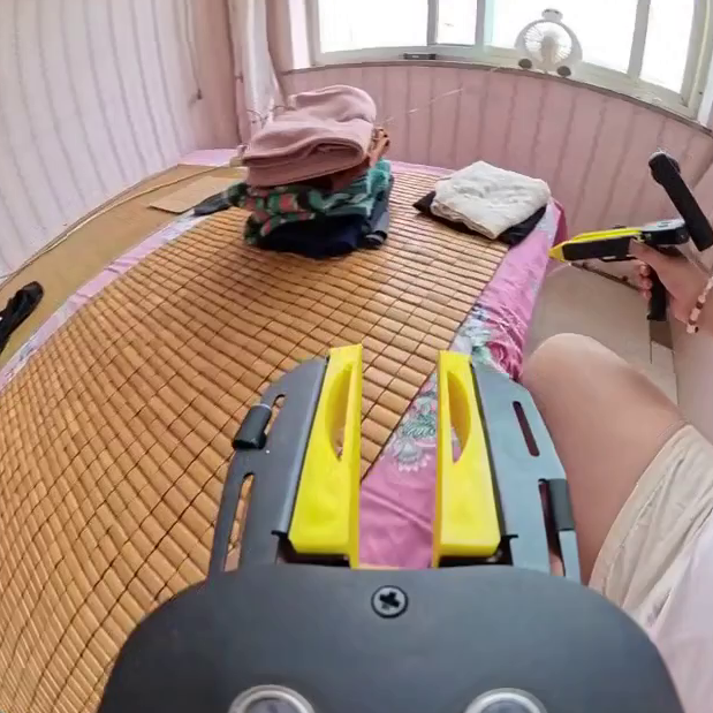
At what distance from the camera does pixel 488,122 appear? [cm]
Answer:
approx. 120.2 cm
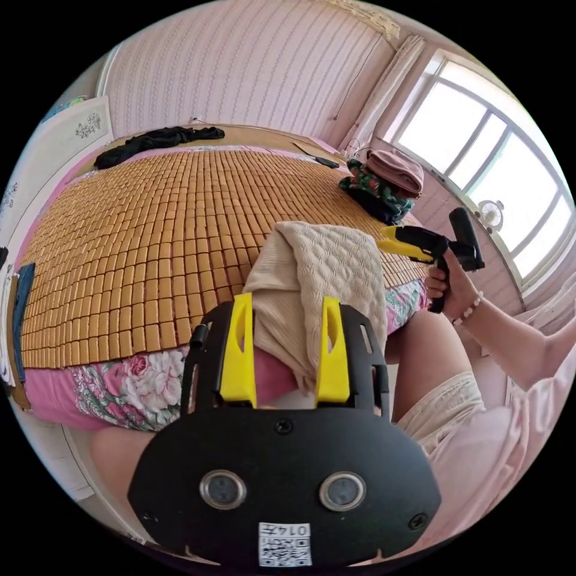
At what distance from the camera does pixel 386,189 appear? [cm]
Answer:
approx. 55.8 cm
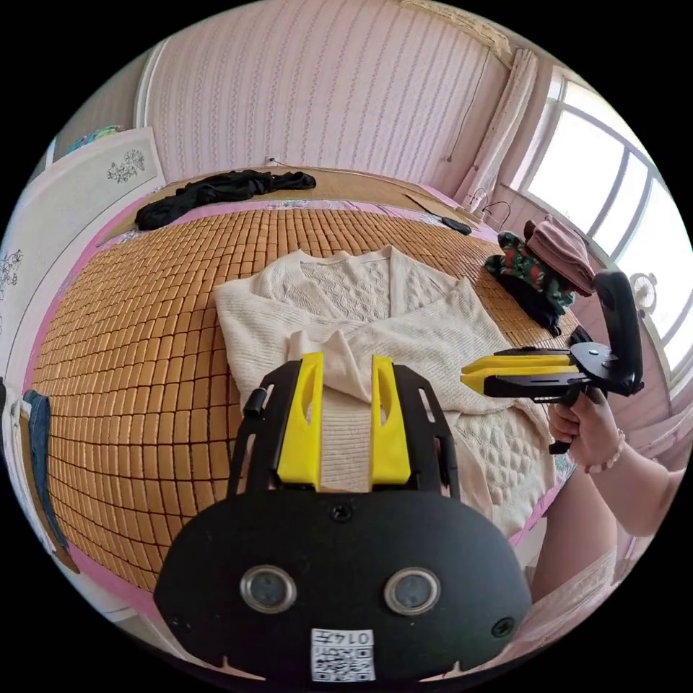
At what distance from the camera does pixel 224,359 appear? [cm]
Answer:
approx. 24.0 cm
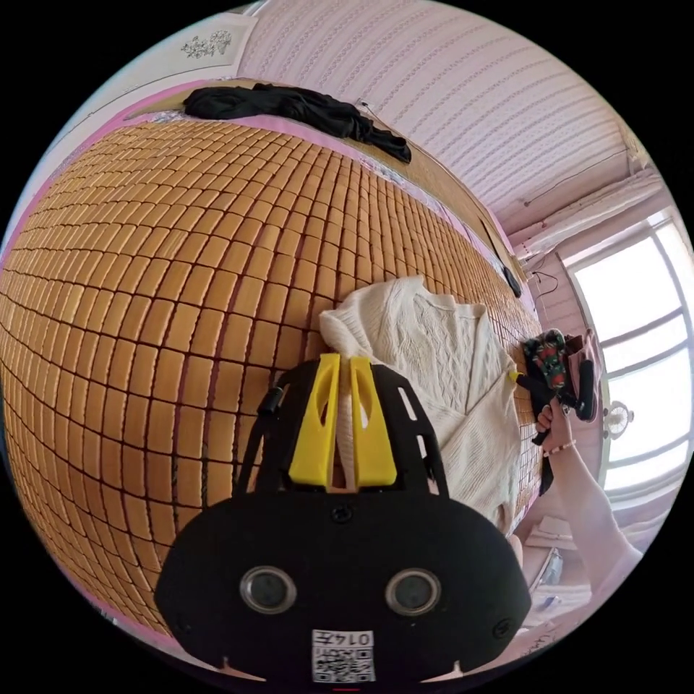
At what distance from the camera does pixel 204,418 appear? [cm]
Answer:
approx. 13.4 cm
